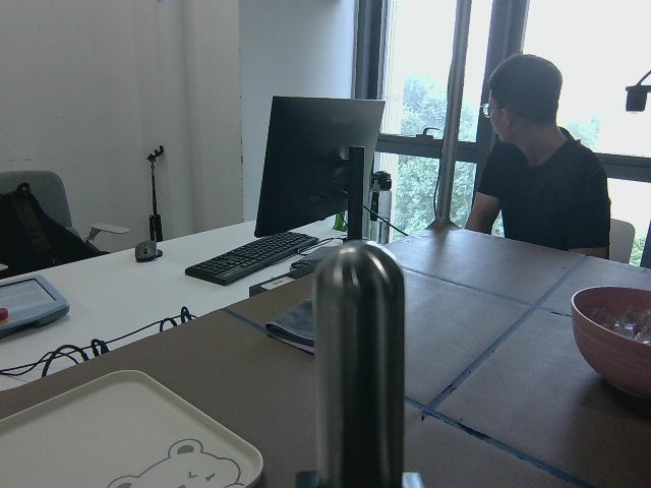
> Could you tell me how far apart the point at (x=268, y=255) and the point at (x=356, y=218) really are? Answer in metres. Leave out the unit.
0.280
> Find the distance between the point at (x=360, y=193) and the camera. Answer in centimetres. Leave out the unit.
123.8
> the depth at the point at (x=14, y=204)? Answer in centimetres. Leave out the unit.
178.9
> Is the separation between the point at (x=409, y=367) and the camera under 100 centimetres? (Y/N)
Y
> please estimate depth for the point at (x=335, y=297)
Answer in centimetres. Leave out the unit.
9.9
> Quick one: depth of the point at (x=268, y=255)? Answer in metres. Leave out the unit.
1.347
